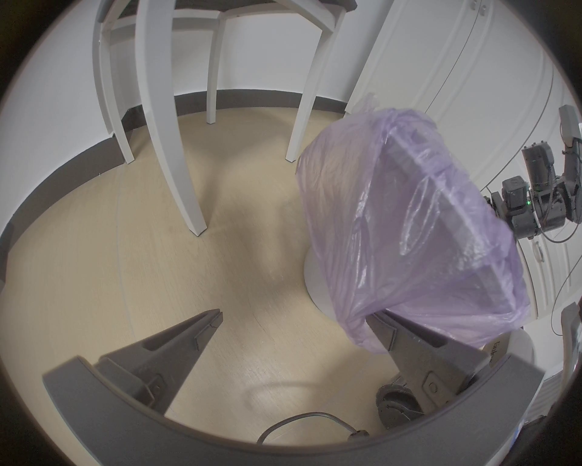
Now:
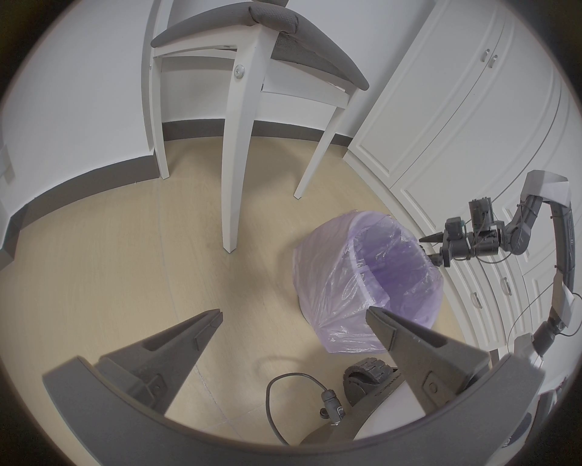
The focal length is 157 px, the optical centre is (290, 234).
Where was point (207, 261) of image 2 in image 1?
[167, 251]
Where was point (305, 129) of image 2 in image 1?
[293, 95]
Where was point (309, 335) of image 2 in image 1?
[324, 345]
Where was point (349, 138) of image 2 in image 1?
[344, 102]
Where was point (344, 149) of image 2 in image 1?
[341, 112]
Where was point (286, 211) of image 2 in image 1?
[276, 176]
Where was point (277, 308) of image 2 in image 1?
[272, 310]
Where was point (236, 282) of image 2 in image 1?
[207, 277]
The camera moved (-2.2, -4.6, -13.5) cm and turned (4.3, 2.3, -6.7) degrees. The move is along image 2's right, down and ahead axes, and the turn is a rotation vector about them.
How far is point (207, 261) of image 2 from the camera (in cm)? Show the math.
Same point in image 1: (167, 251)
Lens distortion: too large to triangulate
Depth ≈ 35.5 cm
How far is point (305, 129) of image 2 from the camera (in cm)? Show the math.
Same point in image 1: (293, 95)
Lens distortion: too large to triangulate
Depth ≈ 90.0 cm
